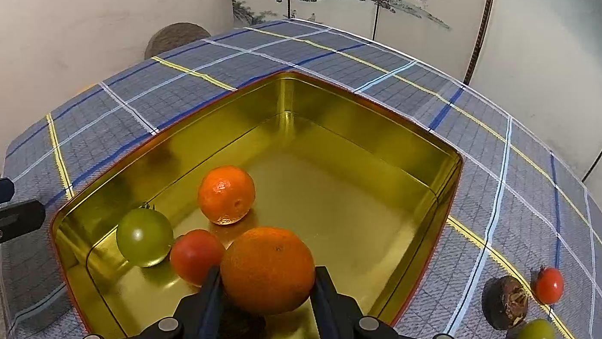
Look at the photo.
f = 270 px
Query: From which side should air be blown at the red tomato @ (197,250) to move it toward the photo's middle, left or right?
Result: left
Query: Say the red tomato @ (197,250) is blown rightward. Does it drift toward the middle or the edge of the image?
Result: the middle
